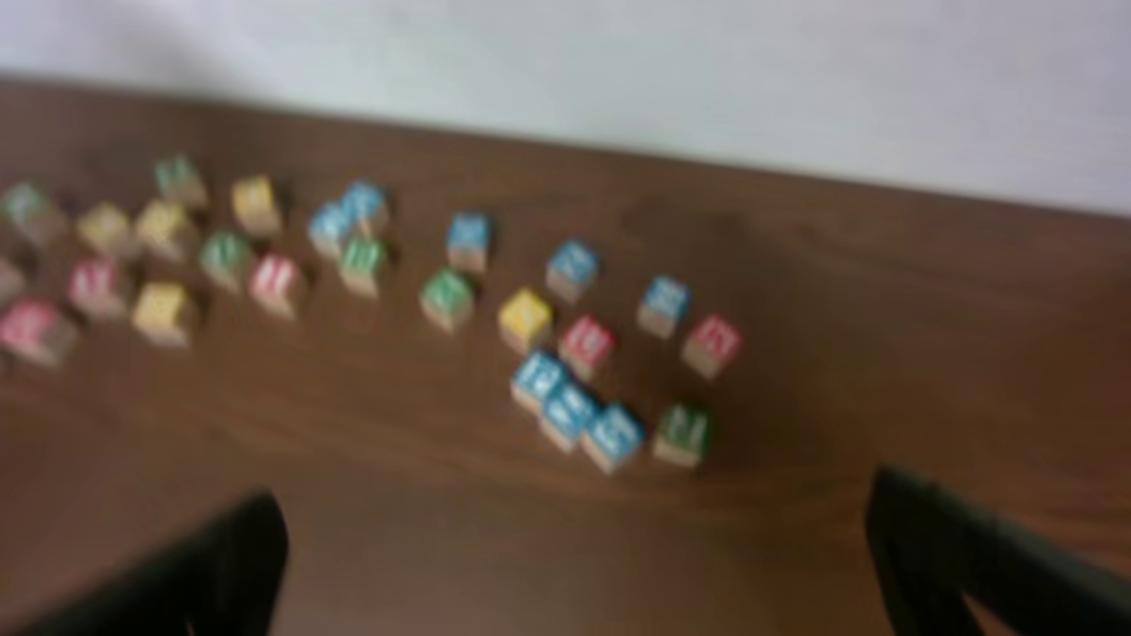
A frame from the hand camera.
What width must the gripper clear to close on the green cube seen at x=684, y=424 in cm? No need to be exact. Digits only.
=> 3
What's the grasp width for the blue cube seen at x=614, y=433 in cm? No need to be exact. Digits only.
=> 4
The green cube seen at x=684, y=424 is how far from the camera in cm? No need to be exact. Digits only.
=> 40
